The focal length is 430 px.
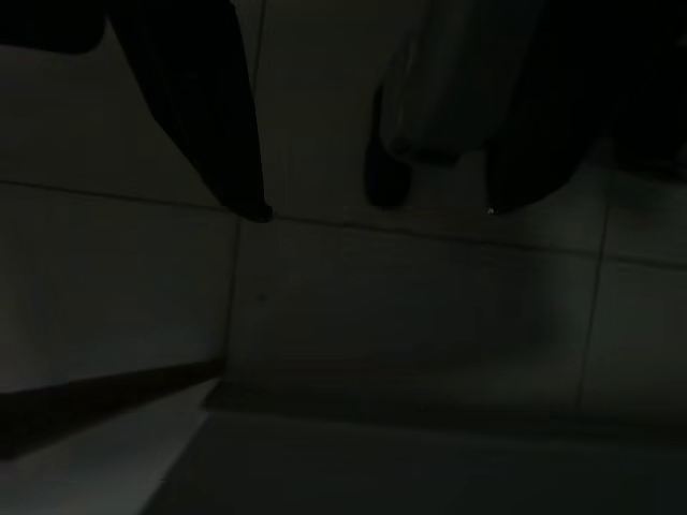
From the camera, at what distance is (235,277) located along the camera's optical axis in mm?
661

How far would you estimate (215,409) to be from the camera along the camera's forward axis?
57.7 centimetres

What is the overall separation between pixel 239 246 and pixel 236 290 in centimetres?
6.9

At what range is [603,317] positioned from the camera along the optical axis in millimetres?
702

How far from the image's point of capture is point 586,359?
0.708 meters

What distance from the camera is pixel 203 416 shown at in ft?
1.868

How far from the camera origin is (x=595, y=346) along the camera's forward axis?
70.7cm

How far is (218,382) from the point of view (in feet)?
2.172

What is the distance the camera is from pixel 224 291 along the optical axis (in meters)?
0.661

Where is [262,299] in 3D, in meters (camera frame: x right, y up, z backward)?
(-0.127, -0.055, -0.665)

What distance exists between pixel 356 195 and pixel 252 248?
181mm

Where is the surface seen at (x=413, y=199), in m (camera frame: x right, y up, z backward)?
(0.109, 0.103, -0.662)

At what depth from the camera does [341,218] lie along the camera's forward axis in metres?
0.660

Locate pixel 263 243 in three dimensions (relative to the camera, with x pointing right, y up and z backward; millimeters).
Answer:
(-125, 34, -660)
